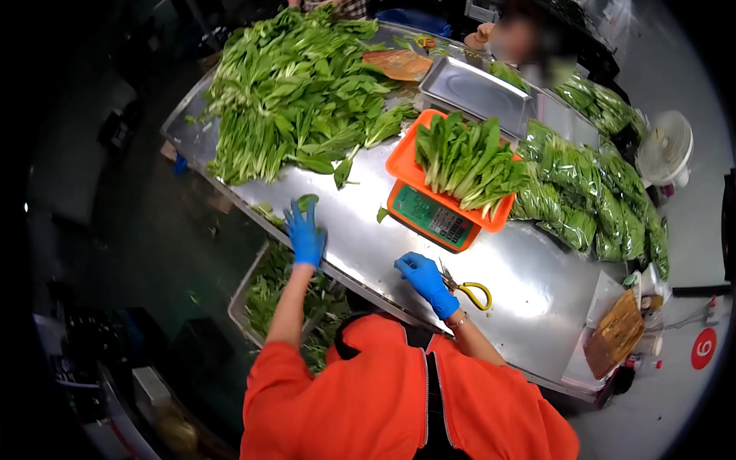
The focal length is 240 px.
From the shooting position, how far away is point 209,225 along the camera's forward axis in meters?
1.51

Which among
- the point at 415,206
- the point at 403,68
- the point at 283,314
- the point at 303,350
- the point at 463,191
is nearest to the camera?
the point at 283,314

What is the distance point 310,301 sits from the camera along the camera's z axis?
3.410 ft

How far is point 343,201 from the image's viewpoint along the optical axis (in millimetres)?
623

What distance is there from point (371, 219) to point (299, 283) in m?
0.24

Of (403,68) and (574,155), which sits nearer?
(574,155)

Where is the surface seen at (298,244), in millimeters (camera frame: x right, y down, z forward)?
(-193, 35, 524)

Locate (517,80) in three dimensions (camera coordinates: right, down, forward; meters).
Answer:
(0.547, -0.599, 0.688)

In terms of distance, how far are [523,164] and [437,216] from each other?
23.4 cm

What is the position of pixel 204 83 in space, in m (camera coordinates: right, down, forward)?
(-1.008, -0.831, 0.854)

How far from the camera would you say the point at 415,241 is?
59.5 cm

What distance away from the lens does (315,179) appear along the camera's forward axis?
64.1 cm

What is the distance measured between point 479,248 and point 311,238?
421 millimetres

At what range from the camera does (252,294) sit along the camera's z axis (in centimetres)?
109.9

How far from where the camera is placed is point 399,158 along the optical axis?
1.704 feet

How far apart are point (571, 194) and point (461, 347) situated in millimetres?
541

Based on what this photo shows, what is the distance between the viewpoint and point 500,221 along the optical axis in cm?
48.0

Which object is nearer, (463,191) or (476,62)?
(463,191)

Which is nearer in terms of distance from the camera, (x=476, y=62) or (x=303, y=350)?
(x=476, y=62)

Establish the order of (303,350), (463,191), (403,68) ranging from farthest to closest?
1. (303,350)
2. (403,68)
3. (463,191)

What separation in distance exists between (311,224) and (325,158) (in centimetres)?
20.9

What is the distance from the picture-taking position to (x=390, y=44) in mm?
799

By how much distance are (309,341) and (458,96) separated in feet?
4.67
